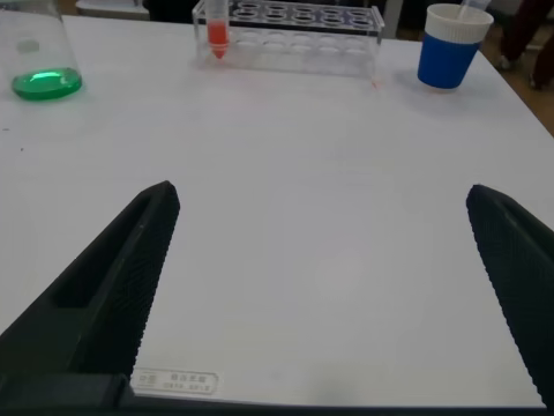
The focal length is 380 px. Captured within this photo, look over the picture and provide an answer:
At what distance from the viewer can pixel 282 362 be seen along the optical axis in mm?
222

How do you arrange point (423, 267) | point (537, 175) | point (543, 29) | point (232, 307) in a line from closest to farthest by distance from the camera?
point (232, 307), point (423, 267), point (537, 175), point (543, 29)

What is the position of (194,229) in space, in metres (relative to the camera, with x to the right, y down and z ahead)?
(-0.065, 0.017, 0.300)

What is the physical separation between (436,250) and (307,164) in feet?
0.473

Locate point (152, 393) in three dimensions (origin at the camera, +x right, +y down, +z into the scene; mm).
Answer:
(-68, 102, 208)

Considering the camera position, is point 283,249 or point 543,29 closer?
point 283,249

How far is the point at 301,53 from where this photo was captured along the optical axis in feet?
1.746

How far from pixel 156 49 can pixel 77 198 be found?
1.060ft

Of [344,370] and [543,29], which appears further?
[543,29]

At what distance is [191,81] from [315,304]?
35.2 centimetres

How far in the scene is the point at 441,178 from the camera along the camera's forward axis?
35.5 cm

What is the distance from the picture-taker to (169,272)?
0.269 metres

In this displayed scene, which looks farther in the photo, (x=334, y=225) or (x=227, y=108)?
(x=227, y=108)

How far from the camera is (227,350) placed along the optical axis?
0.227 m

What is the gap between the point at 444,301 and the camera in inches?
10.02

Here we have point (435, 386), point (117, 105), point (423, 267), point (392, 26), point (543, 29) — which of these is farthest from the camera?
point (543, 29)

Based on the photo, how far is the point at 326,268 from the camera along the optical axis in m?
0.273

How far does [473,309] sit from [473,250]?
0.056 metres

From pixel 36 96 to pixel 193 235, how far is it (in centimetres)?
28.5

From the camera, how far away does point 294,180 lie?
347 millimetres

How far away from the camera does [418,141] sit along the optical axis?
400mm

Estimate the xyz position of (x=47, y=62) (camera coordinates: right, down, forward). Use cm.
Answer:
(-24.5, -15.6, 41.3)

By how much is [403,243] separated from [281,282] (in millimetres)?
105
